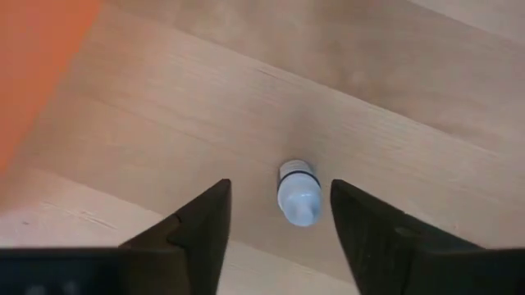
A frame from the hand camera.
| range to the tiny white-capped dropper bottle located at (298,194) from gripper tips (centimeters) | 0.9 |
